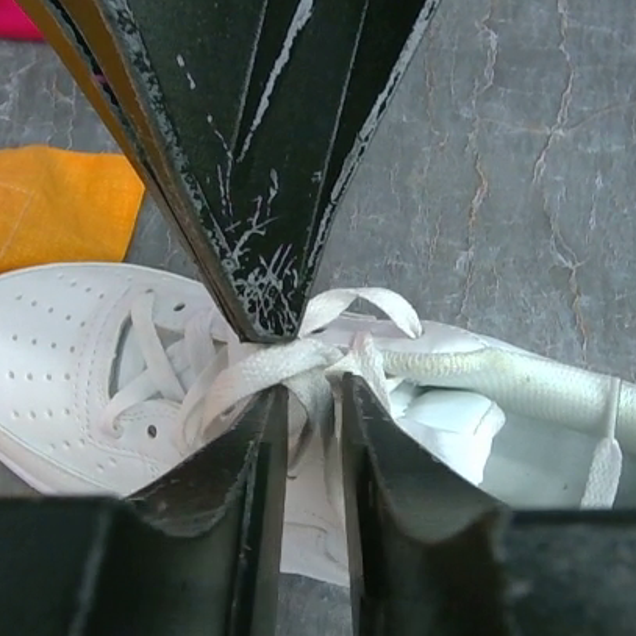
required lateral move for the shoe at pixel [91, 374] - left
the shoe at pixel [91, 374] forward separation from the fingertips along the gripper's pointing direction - 0.030 metres
